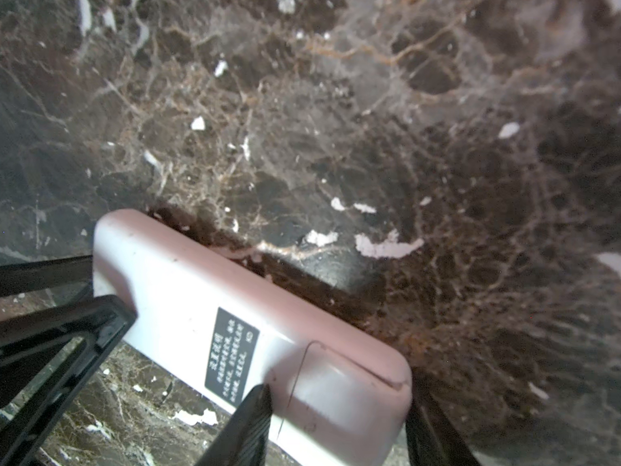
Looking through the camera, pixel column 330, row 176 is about 8.8cm away.
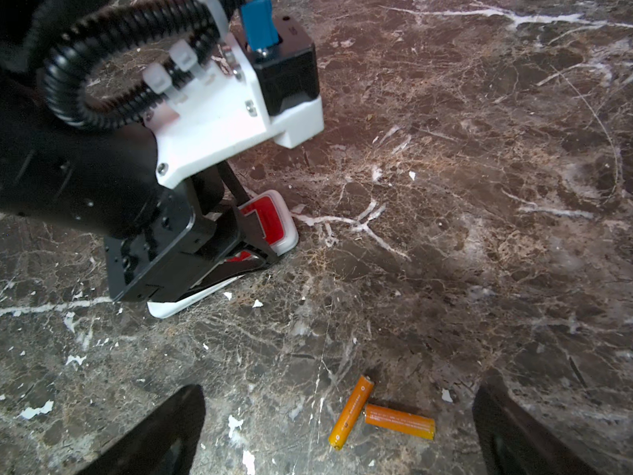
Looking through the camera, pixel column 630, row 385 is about 14.2cm away.
